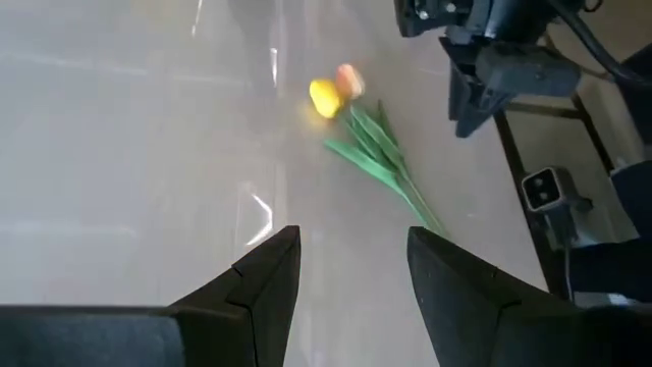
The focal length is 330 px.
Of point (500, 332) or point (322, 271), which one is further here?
point (322, 271)

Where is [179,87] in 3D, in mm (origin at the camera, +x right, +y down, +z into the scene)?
(-164, -110, 364)

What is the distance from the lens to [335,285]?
0.31m

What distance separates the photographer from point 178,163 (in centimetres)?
32.6

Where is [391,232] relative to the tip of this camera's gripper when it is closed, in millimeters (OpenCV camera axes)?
(56, 30, 236)

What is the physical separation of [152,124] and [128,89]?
52 mm

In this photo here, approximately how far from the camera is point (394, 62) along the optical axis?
461 mm

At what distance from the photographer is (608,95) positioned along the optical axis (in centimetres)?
186.3

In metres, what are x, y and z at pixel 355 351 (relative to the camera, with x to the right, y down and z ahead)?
(0.024, 0.145, 0.288)

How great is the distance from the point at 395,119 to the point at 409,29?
0.587 ft

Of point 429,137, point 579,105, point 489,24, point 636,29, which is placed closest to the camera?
point 489,24

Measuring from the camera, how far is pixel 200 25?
16.06 inches

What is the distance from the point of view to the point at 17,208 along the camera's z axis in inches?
10.88

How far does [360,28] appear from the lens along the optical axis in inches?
18.74

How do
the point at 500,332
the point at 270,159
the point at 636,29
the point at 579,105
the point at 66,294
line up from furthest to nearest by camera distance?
the point at 636,29
the point at 579,105
the point at 270,159
the point at 66,294
the point at 500,332

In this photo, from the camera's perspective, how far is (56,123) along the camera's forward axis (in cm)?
31.5

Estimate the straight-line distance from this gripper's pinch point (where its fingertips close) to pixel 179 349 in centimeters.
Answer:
7.8

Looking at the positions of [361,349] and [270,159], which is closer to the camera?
[361,349]

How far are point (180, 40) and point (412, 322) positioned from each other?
0.40m

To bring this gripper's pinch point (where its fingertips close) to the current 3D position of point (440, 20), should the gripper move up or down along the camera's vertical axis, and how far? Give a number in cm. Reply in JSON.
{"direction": "up", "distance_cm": 14.1}

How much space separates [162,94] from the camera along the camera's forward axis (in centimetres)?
35.5

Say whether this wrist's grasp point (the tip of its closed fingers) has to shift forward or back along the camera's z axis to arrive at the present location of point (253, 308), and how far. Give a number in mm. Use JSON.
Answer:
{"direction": "back", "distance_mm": 51}

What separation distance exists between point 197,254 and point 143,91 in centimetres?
19.0

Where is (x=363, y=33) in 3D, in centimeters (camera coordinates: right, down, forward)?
(5.0, -22.0, 47.2)

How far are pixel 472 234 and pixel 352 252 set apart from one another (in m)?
0.14

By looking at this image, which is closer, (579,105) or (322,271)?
(322,271)

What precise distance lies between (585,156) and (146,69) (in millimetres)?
2035
